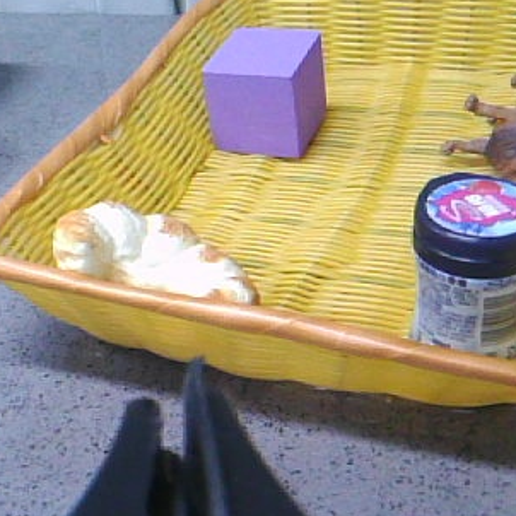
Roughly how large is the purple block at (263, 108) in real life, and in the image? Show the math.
Physical size ≈ 8.3 cm
Edge pixels: (263, 28), (263, 154)
Apparent size = 154 − 28 = 126 px
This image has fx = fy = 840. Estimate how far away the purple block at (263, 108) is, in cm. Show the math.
Distance = focal length × physical size / apparent size = 840 × 8.3 / 126 = 55.3 cm
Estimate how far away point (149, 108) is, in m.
0.529
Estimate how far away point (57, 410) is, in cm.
38.2
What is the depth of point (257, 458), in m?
0.093
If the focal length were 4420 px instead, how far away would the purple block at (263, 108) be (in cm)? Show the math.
Distance = focal length × physical size / apparent size = 4420 × 8.3 / 126 = 291.2 cm
